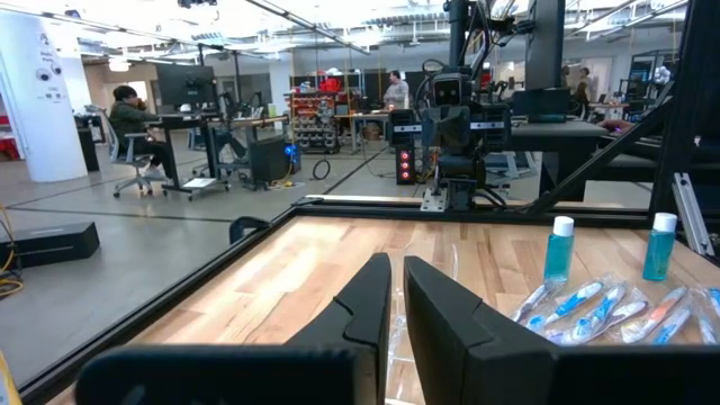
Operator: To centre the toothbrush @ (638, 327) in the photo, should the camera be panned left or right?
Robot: right
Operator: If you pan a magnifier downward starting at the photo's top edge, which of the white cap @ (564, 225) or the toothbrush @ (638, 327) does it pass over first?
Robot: the white cap
